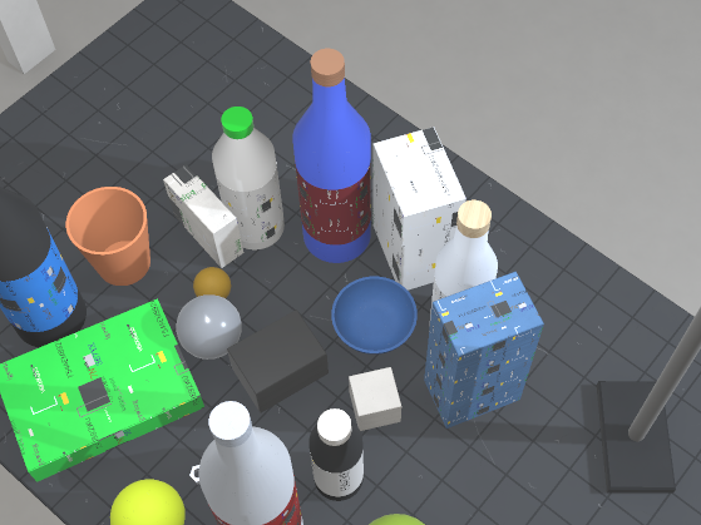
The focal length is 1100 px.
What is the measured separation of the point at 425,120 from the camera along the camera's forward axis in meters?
2.413

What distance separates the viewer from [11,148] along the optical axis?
1.297 meters

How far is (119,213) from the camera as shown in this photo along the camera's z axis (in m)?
1.191

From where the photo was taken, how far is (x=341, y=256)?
3.950 feet

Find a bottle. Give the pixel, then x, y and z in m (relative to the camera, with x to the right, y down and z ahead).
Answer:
[336, 455], at (-0.012, 0.173, 0.986)

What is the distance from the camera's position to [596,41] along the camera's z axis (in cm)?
251.4

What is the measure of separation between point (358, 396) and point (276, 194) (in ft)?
0.764

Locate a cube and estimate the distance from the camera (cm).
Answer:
[375, 399], 109.1 cm

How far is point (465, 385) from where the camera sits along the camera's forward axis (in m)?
1.031

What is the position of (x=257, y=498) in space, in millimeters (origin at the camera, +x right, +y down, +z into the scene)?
(-74, 189, 884)

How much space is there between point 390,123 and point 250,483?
567mm

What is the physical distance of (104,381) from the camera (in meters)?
1.119

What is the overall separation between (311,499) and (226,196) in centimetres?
32.0

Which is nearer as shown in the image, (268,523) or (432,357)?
(268,523)

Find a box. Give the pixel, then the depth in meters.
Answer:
(480,348), 0.966 meters

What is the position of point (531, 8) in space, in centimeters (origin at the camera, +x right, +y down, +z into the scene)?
(42.6, -60.1, 256.6)

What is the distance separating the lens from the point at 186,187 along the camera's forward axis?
1177 millimetres

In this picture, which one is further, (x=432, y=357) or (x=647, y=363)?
(x=647, y=363)

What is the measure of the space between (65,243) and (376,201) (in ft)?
1.154
